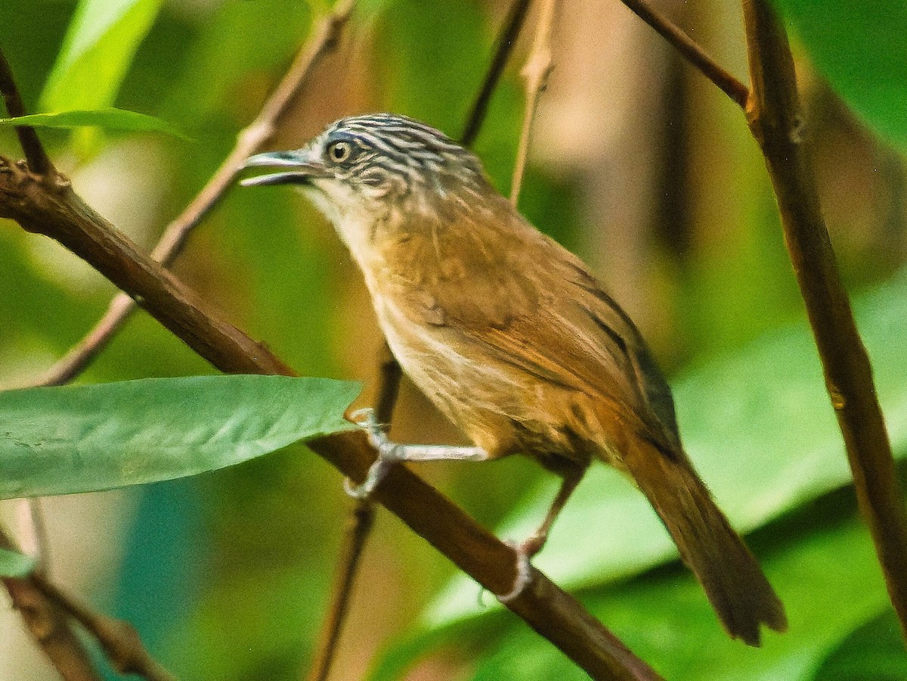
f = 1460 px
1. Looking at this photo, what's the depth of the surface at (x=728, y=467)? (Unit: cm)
About 33.1 centimetres.
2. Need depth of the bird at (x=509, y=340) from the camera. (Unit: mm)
It's 264 millimetres away.
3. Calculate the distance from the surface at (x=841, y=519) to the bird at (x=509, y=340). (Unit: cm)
approx 11.0 centimetres
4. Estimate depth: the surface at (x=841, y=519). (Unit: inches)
I'd estimate 13.0 inches.
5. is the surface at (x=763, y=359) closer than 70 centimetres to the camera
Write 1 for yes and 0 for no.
1
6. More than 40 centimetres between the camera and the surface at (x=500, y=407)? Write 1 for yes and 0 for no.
0
